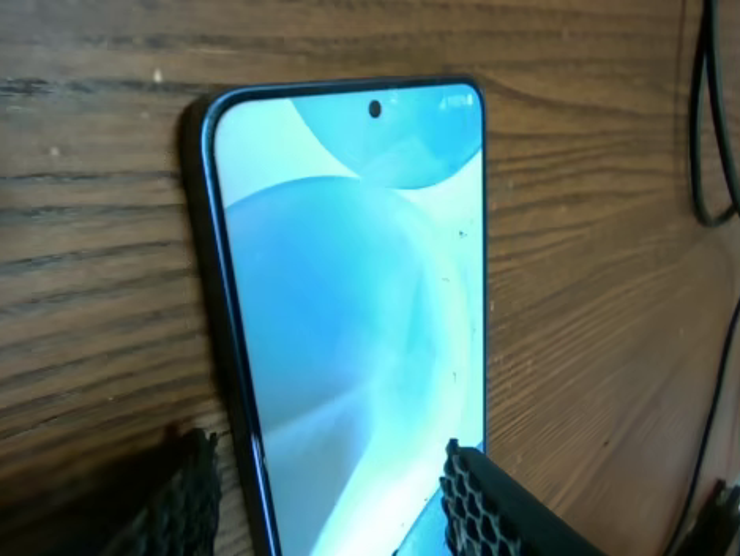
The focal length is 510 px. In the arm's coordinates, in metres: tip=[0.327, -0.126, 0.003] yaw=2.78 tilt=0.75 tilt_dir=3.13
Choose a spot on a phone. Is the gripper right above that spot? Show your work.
Phone: pixel (336, 166)
Where the gripper would land: (296, 444)
Gap right in the image ~ 0.010 m
Gap up in the image ~ 0.054 m
Image right, in the arm's axes = (cos(yaw), sin(yaw)) = (cos(2.78), sin(2.78)) = (-0.935, 0.354)
Image up, in the arm's axes = (-sin(yaw), cos(yaw)) = (-0.354, -0.935)
Move = gap right * image right + gap up * image up = 0.010 * (-0.935, 0.354) + 0.054 * (-0.354, -0.935) = (-0.028, -0.047) m
Target = tip + move = (0.327, -0.126) + (-0.028, -0.047) = (0.299, -0.173) m
Length of the move = sqrt((-0.028)**2 + (-0.047)**2) = 0.055 m
Lined up (within 0.02 m)? 0.055 >= 0.02, so no
